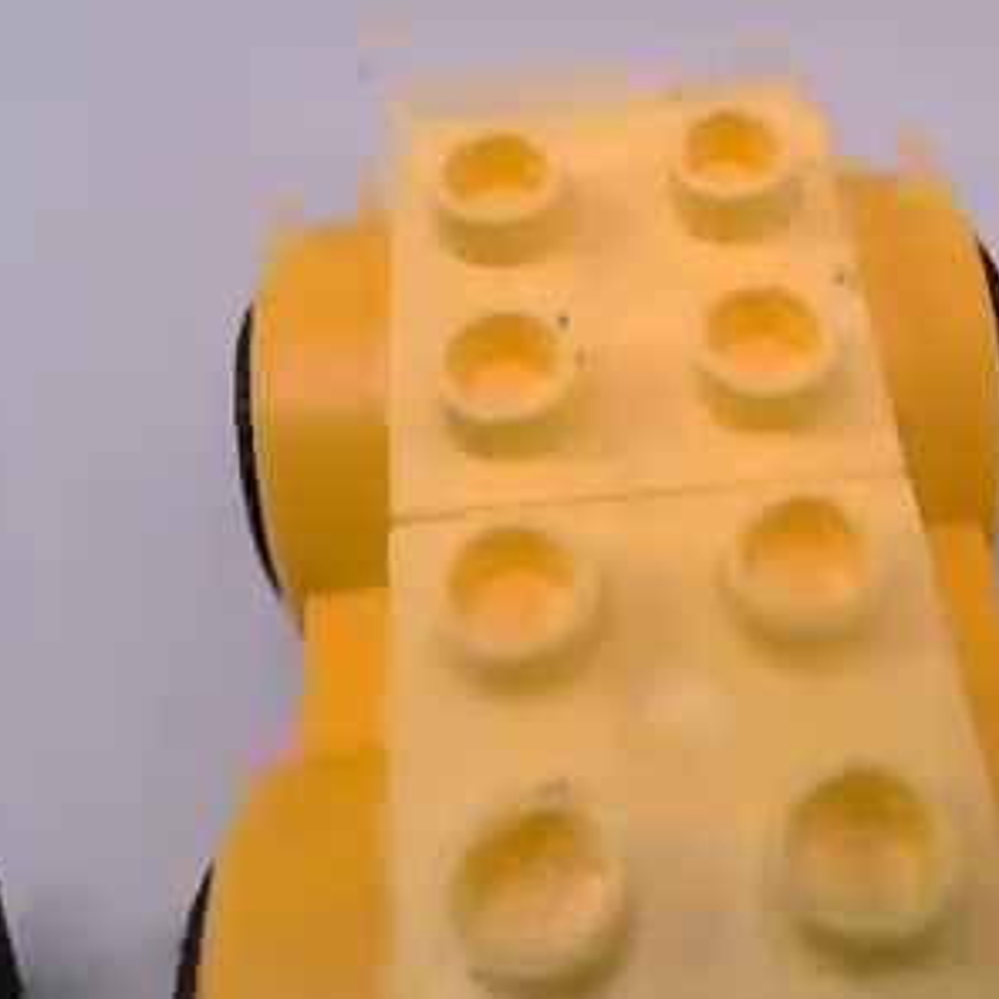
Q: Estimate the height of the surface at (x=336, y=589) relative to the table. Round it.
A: about 2 centimetres
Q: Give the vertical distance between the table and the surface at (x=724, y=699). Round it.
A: about 4 centimetres
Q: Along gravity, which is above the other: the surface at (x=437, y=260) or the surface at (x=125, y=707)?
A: the surface at (x=437, y=260)
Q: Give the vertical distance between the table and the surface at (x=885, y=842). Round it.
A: about 4 centimetres
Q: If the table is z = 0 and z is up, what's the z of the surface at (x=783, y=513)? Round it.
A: about 4 centimetres
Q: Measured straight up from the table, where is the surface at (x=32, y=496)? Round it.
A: about 0 centimetres
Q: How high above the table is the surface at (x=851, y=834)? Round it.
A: about 4 centimetres
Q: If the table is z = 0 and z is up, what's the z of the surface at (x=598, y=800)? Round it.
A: about 4 centimetres
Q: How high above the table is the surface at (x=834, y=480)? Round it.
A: about 4 centimetres
